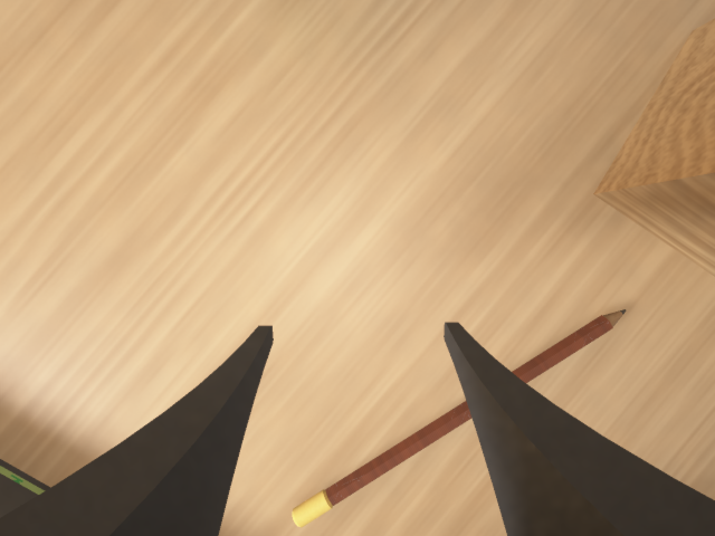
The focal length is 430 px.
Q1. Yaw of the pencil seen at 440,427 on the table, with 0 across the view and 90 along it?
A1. 31°

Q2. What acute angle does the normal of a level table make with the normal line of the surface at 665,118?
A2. 90°

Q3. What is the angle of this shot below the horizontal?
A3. 84°

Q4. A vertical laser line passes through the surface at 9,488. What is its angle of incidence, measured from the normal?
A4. 90°

